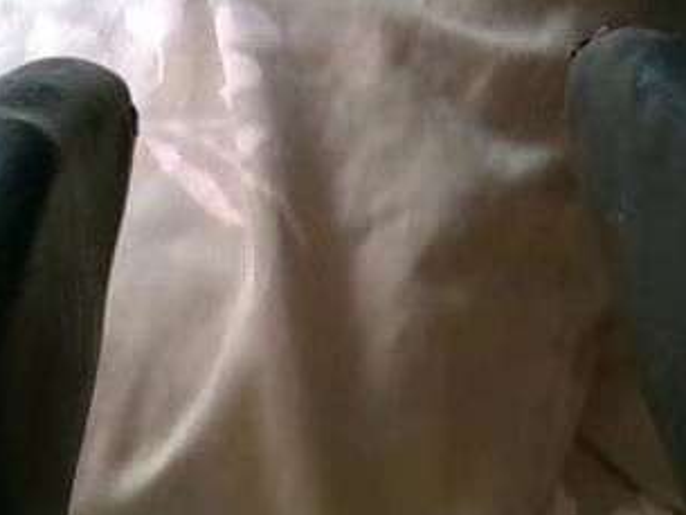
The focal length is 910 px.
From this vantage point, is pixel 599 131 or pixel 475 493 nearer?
pixel 599 131

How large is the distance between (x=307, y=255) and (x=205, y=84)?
2.15 inches

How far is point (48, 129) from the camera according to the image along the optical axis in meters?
0.073

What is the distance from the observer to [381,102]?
0.684ft

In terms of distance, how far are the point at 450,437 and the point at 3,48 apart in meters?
0.157

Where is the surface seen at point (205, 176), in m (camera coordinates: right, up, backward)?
(-0.031, 0.018, -0.202)

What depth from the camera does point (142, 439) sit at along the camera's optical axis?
0.589 feet

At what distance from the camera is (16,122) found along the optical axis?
71 millimetres

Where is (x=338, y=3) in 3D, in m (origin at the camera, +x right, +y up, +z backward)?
(-0.001, 0.065, -0.226)

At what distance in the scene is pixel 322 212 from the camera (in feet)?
0.640

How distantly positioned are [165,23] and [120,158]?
14.4 cm

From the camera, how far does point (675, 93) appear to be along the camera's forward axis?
0.245 feet

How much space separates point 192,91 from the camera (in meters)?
0.215

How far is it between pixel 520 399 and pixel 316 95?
0.269 ft

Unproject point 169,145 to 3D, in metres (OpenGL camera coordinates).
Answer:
(-0.040, 0.026, -0.209)

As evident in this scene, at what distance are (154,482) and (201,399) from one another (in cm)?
1.8

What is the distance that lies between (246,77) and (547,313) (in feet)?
0.289

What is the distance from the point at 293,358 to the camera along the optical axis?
18.1cm

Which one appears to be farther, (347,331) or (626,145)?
(347,331)

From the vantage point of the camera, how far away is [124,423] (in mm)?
181
